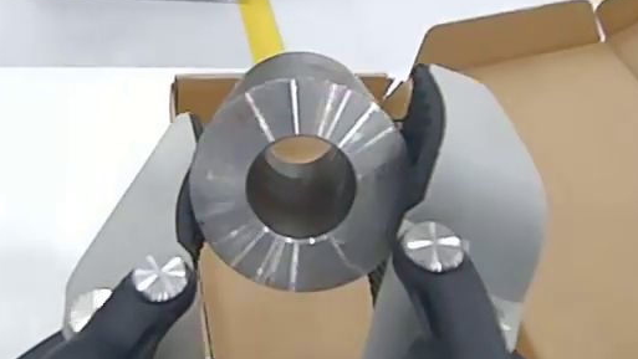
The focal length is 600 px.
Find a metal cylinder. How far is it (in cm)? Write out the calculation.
Position in the image: (286, 213)
Opposite edges: (236, 268), (370, 94)
Size in pixels = √((370 − 236)² + (268 − 94)²) = 220 px
Actual size ≈ 4.0 cm
Depth = focal length × actual size / size in pixels = 600 × 4.0 / 220 = 10.9 cm
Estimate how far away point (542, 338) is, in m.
0.395
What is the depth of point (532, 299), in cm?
41.3
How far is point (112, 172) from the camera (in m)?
0.524
